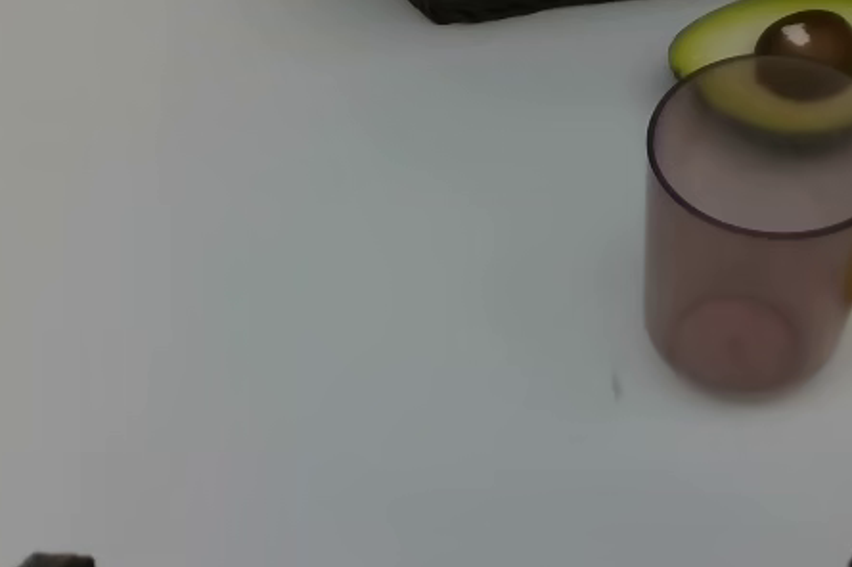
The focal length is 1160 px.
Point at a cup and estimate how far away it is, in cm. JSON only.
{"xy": [774, 251], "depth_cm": 30.2}
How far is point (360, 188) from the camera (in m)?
0.433
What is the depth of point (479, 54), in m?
0.472
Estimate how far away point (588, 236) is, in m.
0.414
